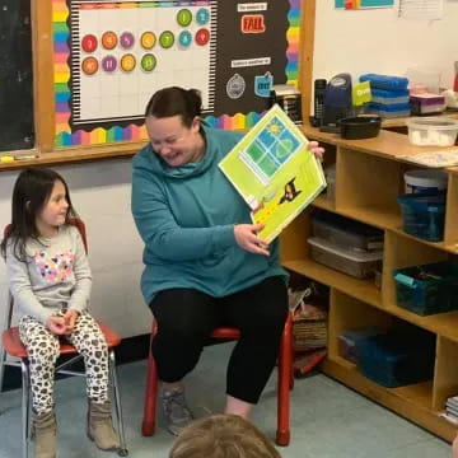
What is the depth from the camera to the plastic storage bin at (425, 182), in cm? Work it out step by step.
Edges: (403, 182), (447, 179)
Physical span across the line of sight ≈ 13.5 cm
Span in the image = √((447 − 403)² + (182 − 179)²) = 44 px
Focal length ≈ 960 px
Distance = focal length × physical span / span in the image = 960 × 13.5 / 44 = 294.5 cm
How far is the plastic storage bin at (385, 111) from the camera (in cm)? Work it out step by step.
Edges: (366, 110), (410, 110)
Physical span across the line of sight ≈ 16.1 cm
Span in the image = 410 − 366 = 44 px
Distance = focal length × physical span / span in the image = 960 × 16.1 / 44 = 351.3 cm
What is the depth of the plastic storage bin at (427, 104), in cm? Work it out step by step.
Edges: (410, 105), (445, 102)
Physical span across the line of sight ≈ 13.1 cm
Span in the image = √((445 − 410)² + (105 − 102)²) = 35 px
Distance = focal length × physical span / span in the image = 960 × 13.1 / 35 = 359.3 cm
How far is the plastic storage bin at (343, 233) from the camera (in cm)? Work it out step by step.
Edges: (312, 221), (383, 244)
Physical span across the line of sight ≈ 26.2 cm
Span in the image = √((383 − 312)² + (244 − 221)²) = 75 px
Distance = focal length × physical span / span in the image = 960 × 26.2 / 75 = 335.4 cm
